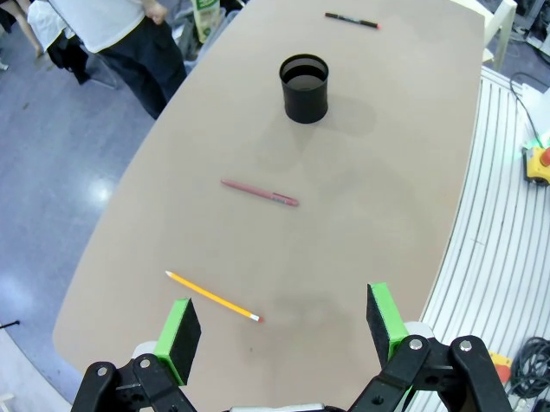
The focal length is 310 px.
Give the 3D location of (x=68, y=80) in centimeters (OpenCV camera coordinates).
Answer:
(-174.0, -106.5, 210.4)

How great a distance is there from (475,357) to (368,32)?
721 mm

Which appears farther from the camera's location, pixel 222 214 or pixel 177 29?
pixel 177 29

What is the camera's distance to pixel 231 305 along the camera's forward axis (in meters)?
0.481

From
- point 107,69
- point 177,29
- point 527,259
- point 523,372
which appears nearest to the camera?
point 523,372

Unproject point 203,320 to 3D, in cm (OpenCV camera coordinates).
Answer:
(-11.7, 18.8, 48.4)

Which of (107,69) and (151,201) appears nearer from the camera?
(151,201)

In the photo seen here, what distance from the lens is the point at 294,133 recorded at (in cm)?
56.5

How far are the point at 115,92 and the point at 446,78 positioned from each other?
6.918 ft

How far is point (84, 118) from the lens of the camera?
6.334ft

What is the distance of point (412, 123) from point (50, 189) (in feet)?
7.258

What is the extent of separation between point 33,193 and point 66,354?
192.7 centimetres

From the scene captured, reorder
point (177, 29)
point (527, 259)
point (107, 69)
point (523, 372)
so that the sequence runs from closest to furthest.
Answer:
point (523, 372), point (527, 259), point (177, 29), point (107, 69)

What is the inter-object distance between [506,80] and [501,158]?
0.293 meters

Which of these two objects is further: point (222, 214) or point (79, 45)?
point (79, 45)

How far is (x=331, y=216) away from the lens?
0.510 metres

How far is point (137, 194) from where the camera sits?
572mm

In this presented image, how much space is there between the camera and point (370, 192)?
51.4cm

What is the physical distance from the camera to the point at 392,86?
57.2cm

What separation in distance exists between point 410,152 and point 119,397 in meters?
0.557

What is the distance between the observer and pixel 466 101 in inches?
21.37

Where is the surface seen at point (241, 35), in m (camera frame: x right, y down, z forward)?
(-0.080, -0.401, 0.663)

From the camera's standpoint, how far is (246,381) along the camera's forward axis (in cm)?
44.6
